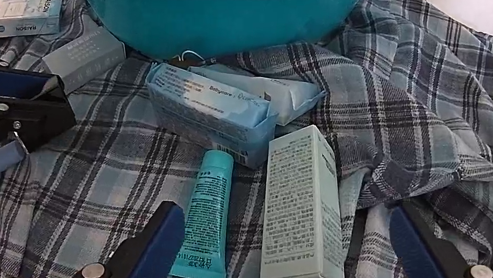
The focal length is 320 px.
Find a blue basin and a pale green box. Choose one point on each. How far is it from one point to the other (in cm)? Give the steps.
Blue basin: at (234, 5), depth ≈ 18.2 cm
Pale green box: at (300, 222), depth ≈ 13.1 cm
Offset in the image plane ≈ 11.7 cm
Depth offset = 18.2 - 13.1 = 5.1 cm
Distance = sqrt(offset in the image plane^2 + depth offset^2) = sqrt(11.7^2 + 5.1^2) = 12.8 cm
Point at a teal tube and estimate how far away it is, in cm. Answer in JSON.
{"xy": [206, 216], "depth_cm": 15.1}
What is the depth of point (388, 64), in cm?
24.2
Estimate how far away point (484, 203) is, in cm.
15.5
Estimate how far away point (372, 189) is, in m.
0.156
